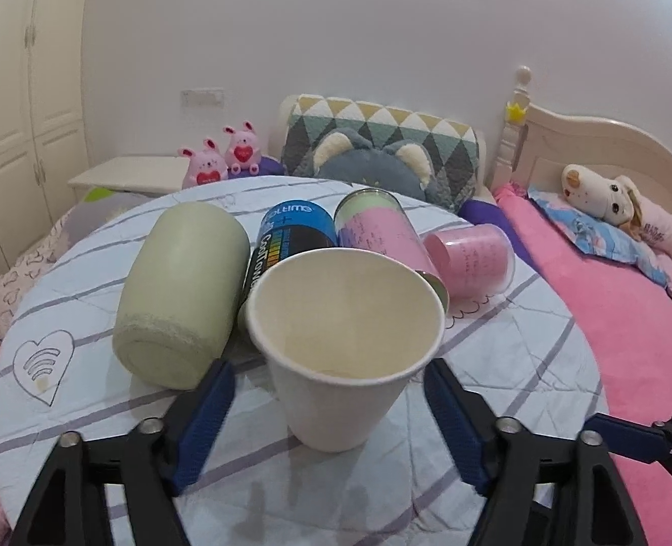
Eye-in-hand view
**Question:** Where along the depth axis is the surface at (281, 247), counting from the camera?
**Answer:** ~18.8 cm

**Question:** how far between the surface at (469, 96) and the surface at (528, 50)
**Answer:** ~33.4 cm

**Question:** Estimate the real-world distance between the surface at (330, 23) and the surface at (281, 247).
**Answer:** ~114.6 cm

**Question:** Work out how far the surface at (469, 423) is from the surface at (271, 262).
**Answer:** ~13.6 cm

**Question:** Which is farther out, the surface at (449, 382) or the surface at (469, 96)?
**Answer:** the surface at (469, 96)

